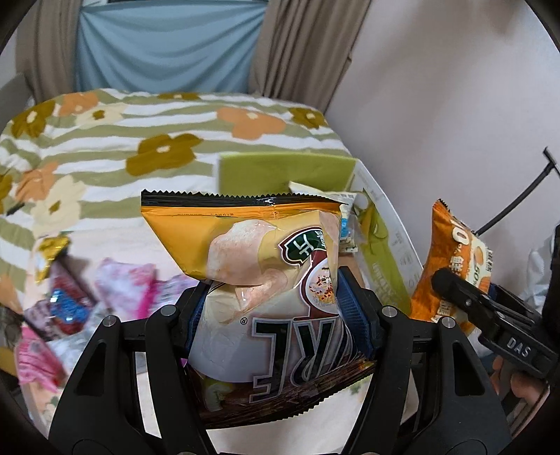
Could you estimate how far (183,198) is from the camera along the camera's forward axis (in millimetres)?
82

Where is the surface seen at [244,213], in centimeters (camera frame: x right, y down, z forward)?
(-1.5, -0.1, 8.8)

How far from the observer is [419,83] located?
0.649m

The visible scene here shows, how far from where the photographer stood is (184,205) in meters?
0.081

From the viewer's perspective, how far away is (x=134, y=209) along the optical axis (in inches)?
20.02

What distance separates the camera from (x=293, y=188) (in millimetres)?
349

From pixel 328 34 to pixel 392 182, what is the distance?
94.4 cm

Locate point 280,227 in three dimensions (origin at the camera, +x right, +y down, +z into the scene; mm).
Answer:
(0, 5, 87)

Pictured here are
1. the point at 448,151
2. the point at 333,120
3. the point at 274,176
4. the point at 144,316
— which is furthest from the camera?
the point at 333,120

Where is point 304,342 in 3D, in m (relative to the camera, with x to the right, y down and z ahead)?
(0.009, 0.047, 0.069)

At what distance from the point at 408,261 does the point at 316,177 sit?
0.204m

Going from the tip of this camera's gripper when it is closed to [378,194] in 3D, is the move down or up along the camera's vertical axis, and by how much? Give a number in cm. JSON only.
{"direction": "up", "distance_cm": 6.7}

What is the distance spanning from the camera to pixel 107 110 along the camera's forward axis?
0.668 meters

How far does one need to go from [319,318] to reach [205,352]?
4.4 centimetres

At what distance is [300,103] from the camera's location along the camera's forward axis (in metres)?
1.332

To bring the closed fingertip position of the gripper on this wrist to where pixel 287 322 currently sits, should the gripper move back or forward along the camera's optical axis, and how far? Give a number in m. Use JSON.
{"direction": "back", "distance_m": 0.060}

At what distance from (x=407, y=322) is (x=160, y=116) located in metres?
0.998

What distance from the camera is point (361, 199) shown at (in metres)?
0.357

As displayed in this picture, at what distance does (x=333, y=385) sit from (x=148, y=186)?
2.176 ft

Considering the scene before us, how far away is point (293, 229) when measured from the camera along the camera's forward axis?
0.288 ft

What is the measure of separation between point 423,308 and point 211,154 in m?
0.732

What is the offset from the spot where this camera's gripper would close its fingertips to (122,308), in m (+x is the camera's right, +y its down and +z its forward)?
(-0.197, 0.084, 0.068)

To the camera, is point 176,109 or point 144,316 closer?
point 144,316

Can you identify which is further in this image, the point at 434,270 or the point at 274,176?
the point at 274,176

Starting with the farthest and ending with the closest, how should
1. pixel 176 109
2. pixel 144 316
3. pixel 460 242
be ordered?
pixel 176 109 → pixel 144 316 → pixel 460 242

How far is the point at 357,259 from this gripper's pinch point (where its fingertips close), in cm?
27.7

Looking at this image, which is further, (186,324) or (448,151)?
(448,151)
